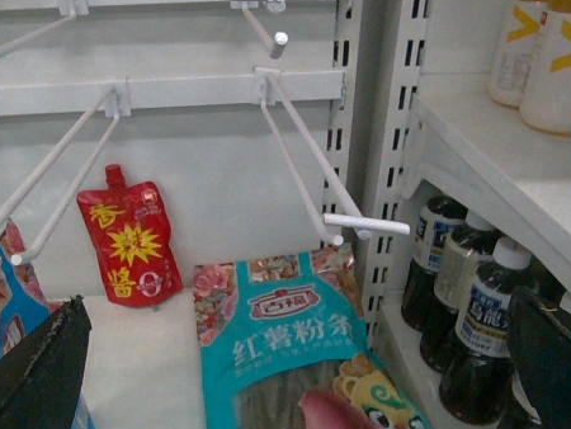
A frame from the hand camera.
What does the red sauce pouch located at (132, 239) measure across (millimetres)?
91 mm
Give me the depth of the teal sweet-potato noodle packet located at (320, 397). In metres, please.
0.442 m
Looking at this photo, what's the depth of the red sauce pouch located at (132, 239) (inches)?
23.1 in
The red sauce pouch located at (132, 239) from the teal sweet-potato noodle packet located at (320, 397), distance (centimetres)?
27.5 cm
